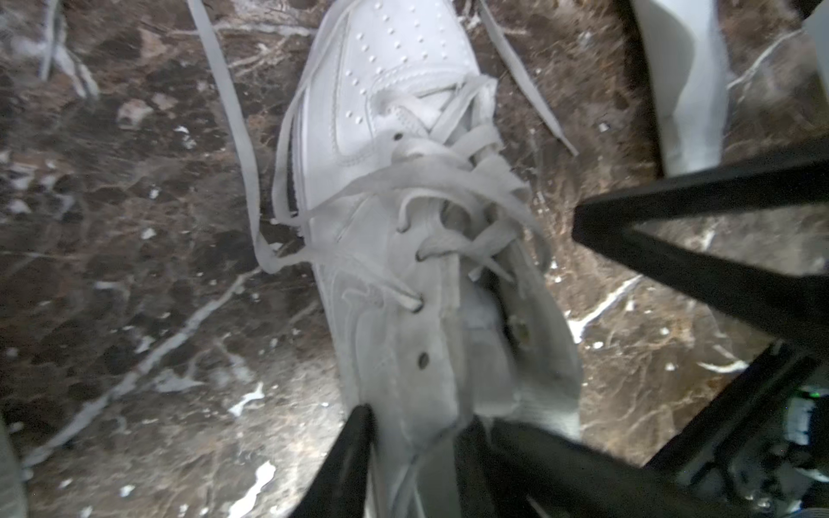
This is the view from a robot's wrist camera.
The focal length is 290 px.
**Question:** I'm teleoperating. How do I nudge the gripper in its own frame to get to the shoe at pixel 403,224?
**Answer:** Left 0.1 cm, up 5.4 cm, forward 2.2 cm

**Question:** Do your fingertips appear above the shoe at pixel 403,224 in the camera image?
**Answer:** No

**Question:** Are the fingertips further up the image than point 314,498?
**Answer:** Yes

